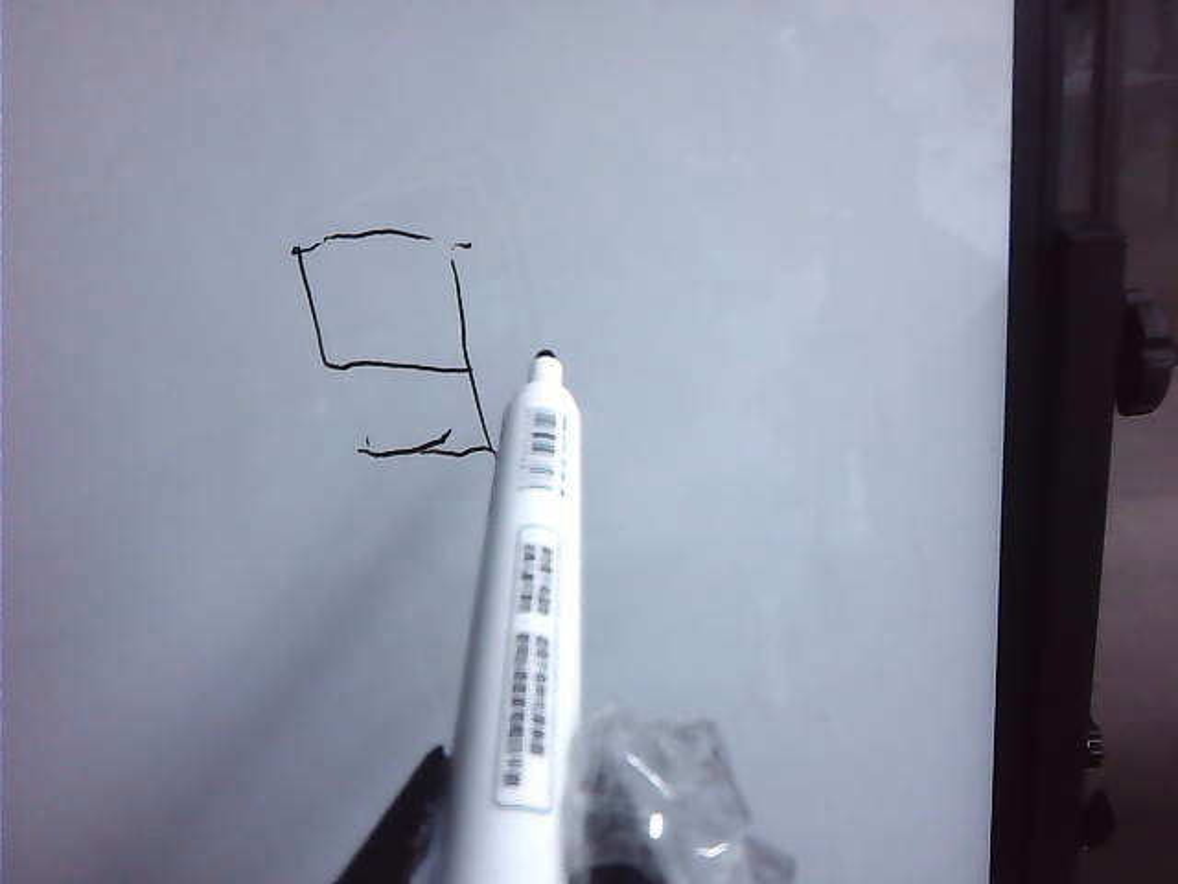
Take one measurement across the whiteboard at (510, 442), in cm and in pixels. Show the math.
Physical size ≈ 46.9 cm
Edge pixels: (13, 442), (1000, 442)
Size in pixels = 1000 − 13 = 987 px
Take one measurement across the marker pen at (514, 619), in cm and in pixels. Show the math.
Physical size ≈ 1.4 cm
Edge pixels: (473, 615), (581, 626)
Size in pixels = √((581 − 473)² + (626 − 615)²) = 109 px
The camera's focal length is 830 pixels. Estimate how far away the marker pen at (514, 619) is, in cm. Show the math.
Depth = focal length × physical size ÷ size in pixels = 830 × 1.4 ÷ 109 = 10.7 cm
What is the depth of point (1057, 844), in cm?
43.1
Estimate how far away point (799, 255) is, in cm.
33.4
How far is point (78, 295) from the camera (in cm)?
37.9
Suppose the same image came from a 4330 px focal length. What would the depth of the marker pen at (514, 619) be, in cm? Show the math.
Depth = focal length × physical size ÷ size in pixels = 4330 × 1.4 ÷ 109 = 55.6 cm
